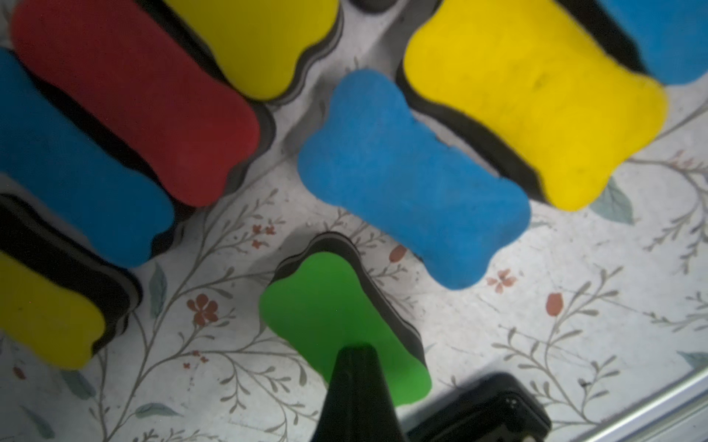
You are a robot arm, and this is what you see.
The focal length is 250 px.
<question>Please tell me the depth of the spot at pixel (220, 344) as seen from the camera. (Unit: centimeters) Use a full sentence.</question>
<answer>From the viewpoint of this photo, the spot at pixel (220, 344) is 11.9 cm away.</answer>
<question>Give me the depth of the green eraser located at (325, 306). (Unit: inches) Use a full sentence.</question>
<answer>The distance between the lens and the green eraser located at (325, 306) is 3.4 in.</answer>
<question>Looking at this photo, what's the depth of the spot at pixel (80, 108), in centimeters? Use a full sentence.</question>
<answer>The spot at pixel (80, 108) is at a depth of 7.5 cm.</answer>
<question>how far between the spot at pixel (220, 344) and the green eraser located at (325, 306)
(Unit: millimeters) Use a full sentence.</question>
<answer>The direct distance between the spot at pixel (220, 344) and the green eraser located at (325, 306) works out to 69 mm.</answer>
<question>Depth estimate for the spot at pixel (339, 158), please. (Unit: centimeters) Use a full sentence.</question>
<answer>From the lens, the spot at pixel (339, 158) is about 7.3 cm away.</answer>
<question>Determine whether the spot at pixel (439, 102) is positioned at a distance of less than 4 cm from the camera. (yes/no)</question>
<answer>no</answer>
